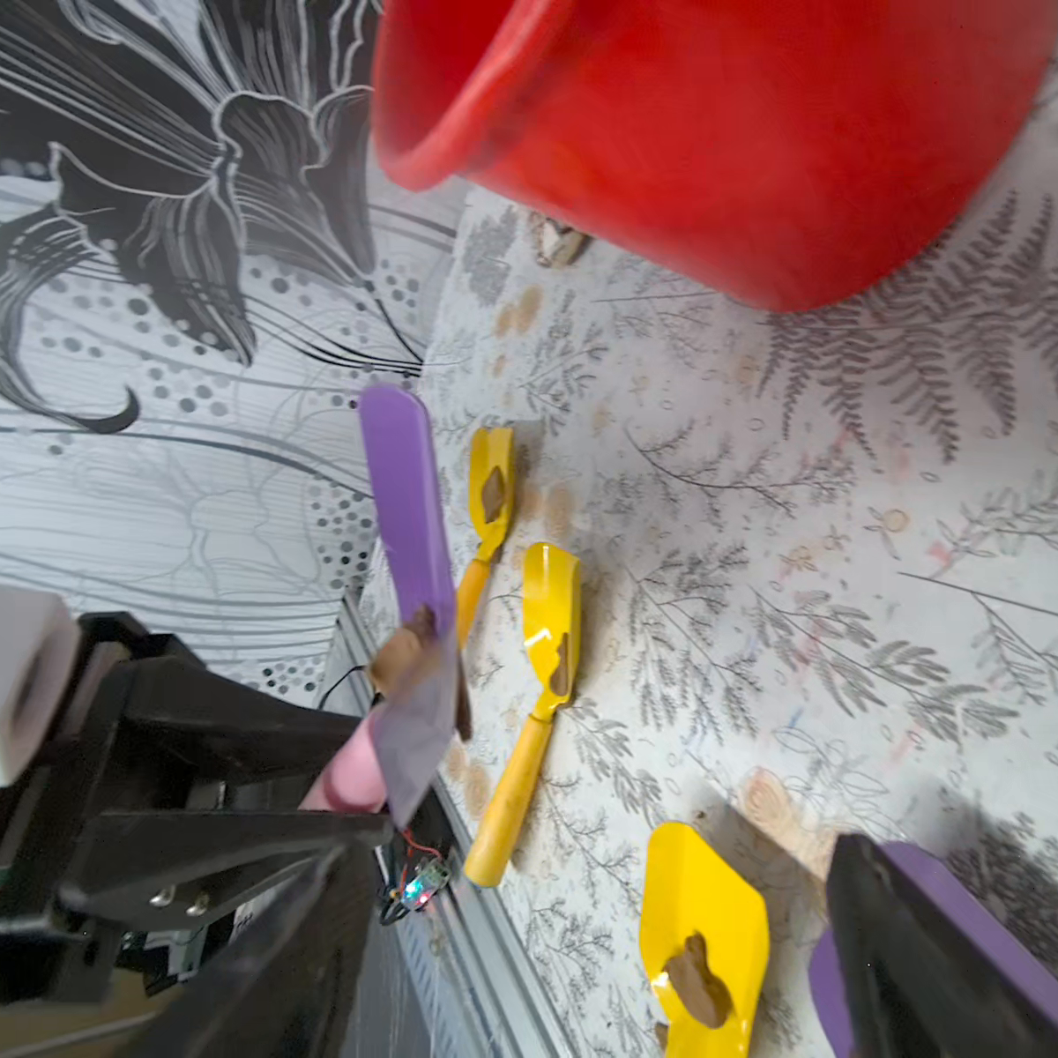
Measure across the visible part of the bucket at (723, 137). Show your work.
Actual size: about 22.0 cm
Edges: (377, 156), (1004, 156)
Apparent size = 1004 - 377 = 627 px
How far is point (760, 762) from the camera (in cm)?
25.8
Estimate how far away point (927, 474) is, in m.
0.22
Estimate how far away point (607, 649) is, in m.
0.35
